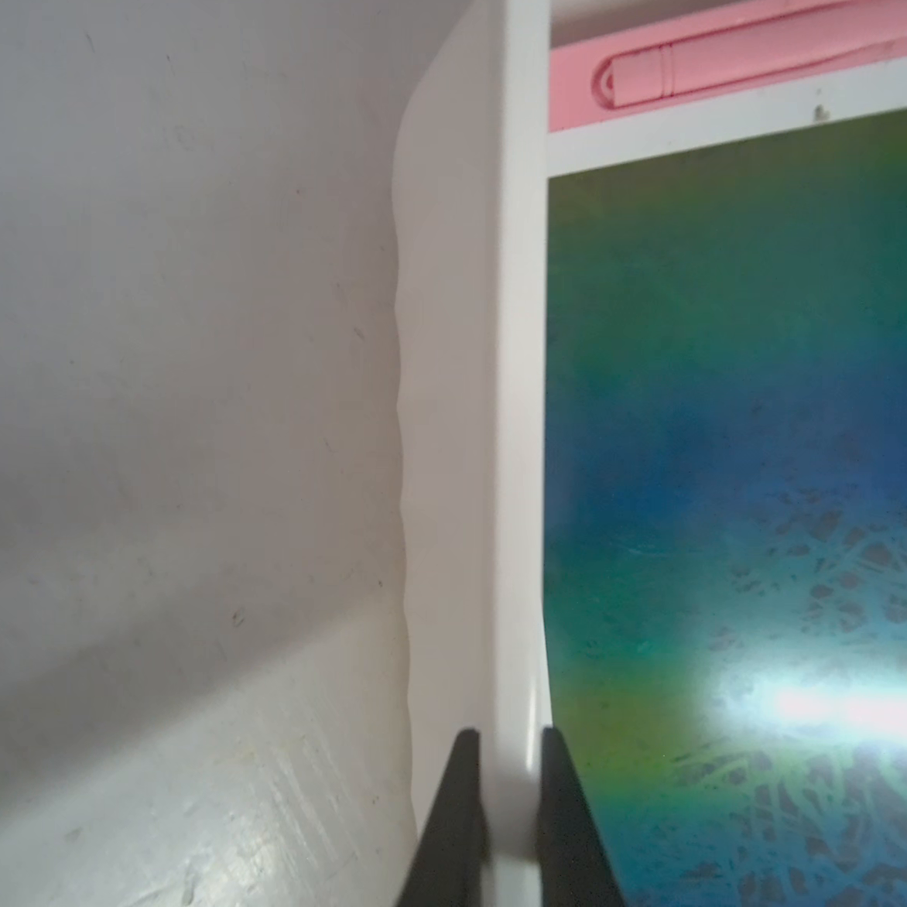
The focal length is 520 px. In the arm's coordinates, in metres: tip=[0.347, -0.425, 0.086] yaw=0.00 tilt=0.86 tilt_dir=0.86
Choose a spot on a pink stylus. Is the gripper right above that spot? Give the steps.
Pink stylus: pixel (741, 67)
Spot straight below the gripper: (342, 690)
Error right in the picture ≈ 0.041 m
Error up in the picture ≈ 0.127 m
Picture right, in the arm's axes = (cos(yaw), sin(yaw)) = (cos(0.00), sin(0.00)) = (1.000, 0.000)
Picture up, in the arm's axes = (-sin(yaw), cos(yaw)) = (0.000, 1.000)
Move = error right × picture right + error up × picture up = 0.041 × (1.000, 0.000) + 0.127 × (0.000, 1.000) = (0.041, 0.127) m
Target = tip + move = (0.347, -0.425) + (0.041, 0.127) = (0.388, -0.298) m
Length of the move = √(0.041² + 0.127²) = 0.133 m
Lined up (within 0.02 m)? 0.133 ≥ 0.02, so no
